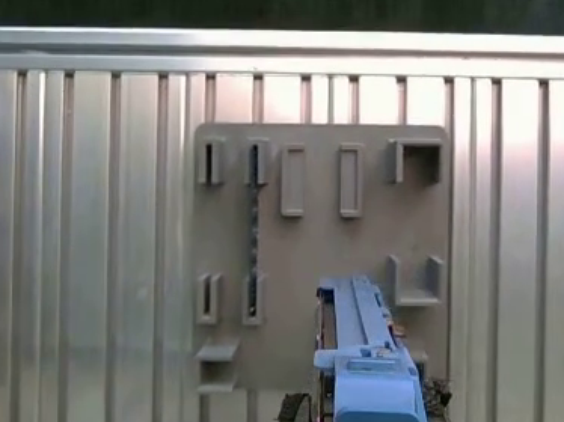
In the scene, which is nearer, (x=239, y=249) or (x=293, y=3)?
(x=239, y=249)

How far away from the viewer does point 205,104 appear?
1.623 ft

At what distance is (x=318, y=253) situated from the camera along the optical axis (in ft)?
1.60

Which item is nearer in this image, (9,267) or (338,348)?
(338,348)

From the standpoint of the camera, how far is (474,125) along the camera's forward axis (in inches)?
19.12

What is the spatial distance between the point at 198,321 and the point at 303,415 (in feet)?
1.12

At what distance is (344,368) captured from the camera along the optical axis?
149 mm

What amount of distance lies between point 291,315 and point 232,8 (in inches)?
38.22

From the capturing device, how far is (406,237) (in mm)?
484

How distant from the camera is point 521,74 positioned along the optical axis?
478mm

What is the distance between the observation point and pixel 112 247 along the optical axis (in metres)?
0.51

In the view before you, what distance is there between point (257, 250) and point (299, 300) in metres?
0.05

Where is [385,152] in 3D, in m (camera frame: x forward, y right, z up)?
(0.479, 0.084, 0.047)

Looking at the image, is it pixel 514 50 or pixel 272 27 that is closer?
pixel 514 50

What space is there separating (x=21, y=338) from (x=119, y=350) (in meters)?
0.08

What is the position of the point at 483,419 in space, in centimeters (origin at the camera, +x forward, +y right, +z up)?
(49.8, 16.8, -17.4)

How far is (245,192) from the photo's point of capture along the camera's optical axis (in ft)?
1.60

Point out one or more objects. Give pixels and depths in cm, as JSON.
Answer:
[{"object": "holder plate", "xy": [318, 240], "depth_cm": 48.6}, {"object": "disk", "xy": [364, 336], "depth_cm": 18.8}]
